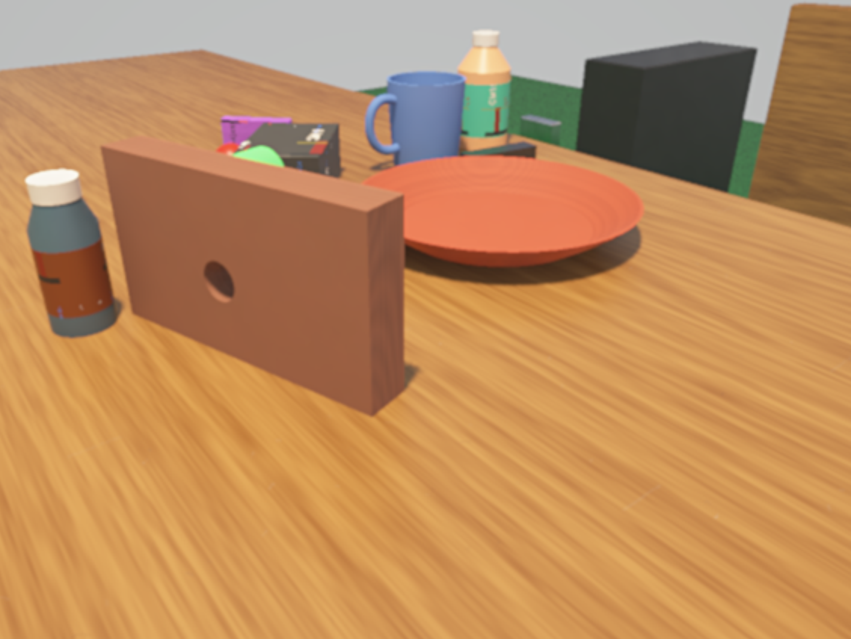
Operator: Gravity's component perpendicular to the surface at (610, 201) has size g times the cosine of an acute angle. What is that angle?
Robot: About 36 deg
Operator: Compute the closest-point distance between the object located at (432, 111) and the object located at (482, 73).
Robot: About 3.2 centimetres
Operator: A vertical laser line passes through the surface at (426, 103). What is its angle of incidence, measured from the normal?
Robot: About 87 deg
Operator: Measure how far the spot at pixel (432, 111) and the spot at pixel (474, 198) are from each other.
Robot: About 12.2 centimetres
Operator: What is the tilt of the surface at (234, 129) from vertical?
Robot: About 0 deg
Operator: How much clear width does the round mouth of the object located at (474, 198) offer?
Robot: About 24.0 centimetres
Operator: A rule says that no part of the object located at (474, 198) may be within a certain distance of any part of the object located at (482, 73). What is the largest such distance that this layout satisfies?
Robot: About 13.1 centimetres
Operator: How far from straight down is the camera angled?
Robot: About 62 deg
